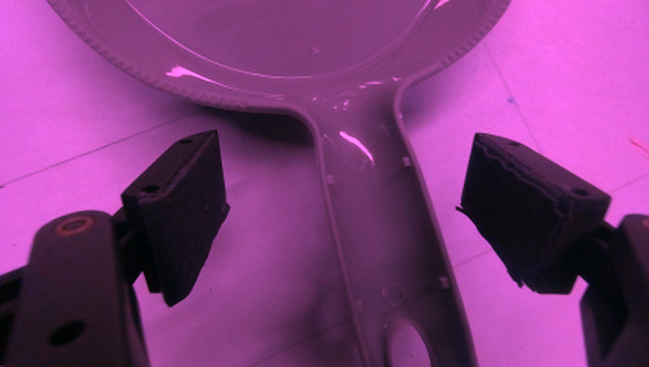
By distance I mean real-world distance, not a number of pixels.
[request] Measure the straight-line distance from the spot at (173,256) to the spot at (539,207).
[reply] 81 mm
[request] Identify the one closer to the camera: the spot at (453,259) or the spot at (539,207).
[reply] the spot at (539,207)
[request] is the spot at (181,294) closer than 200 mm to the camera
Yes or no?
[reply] yes
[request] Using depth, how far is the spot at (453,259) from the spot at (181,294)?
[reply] 92 mm
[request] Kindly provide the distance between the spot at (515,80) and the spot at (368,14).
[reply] 65 mm
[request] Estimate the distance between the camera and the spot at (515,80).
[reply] 133 mm
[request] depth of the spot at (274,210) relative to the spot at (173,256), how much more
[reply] 46 mm
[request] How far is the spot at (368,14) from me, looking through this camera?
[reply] 133 mm
